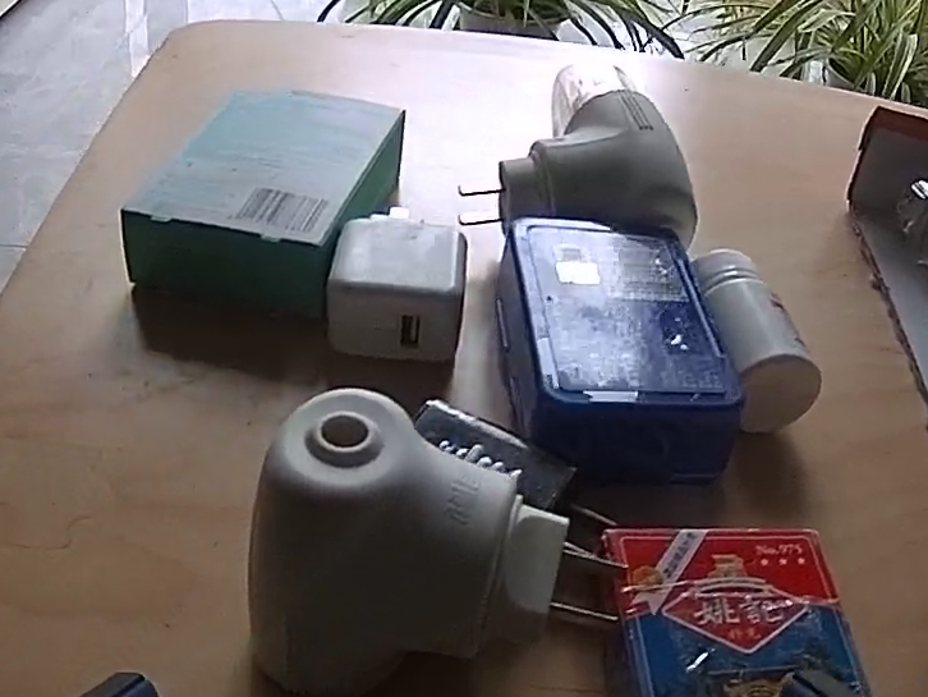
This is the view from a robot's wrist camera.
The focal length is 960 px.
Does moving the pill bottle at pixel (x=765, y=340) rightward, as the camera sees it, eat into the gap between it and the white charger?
no

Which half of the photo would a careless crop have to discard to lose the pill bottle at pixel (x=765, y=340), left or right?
right

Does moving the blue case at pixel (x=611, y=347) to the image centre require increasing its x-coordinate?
no

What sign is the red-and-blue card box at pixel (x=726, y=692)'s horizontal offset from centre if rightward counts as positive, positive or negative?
positive

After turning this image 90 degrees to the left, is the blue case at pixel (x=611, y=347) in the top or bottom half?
top

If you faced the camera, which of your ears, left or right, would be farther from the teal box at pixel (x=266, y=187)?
left

